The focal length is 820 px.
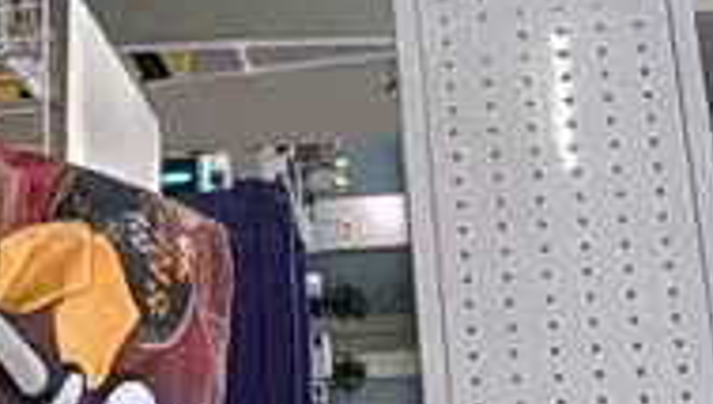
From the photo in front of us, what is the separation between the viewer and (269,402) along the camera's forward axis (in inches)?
50.96

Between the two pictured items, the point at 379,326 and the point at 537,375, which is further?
the point at 379,326

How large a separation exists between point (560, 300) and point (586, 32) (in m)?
0.18

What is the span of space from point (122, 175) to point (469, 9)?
1083 mm

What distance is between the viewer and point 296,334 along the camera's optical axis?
1327mm

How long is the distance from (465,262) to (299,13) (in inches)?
78.37

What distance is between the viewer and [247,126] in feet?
9.17

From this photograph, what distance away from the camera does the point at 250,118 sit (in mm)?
2730

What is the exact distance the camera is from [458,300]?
1.718ft

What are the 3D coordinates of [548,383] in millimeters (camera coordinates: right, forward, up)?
(115, 510, -111)

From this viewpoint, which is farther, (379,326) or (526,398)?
(379,326)

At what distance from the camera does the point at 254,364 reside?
4.315 ft

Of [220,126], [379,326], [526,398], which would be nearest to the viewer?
[526,398]

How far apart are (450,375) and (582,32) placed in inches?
9.53

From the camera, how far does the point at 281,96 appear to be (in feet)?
8.54

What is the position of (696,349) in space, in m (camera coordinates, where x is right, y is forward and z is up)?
(0.200, 0.514, -0.089)

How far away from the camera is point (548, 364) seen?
513mm

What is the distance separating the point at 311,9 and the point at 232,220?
118.5 cm

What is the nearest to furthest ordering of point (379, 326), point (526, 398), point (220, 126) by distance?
point (526, 398), point (220, 126), point (379, 326)

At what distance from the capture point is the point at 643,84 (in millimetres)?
563

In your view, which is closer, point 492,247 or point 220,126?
point 492,247

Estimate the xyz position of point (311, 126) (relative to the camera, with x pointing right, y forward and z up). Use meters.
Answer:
(-0.165, 2.840, 0.253)

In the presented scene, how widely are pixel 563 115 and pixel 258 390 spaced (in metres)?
0.88
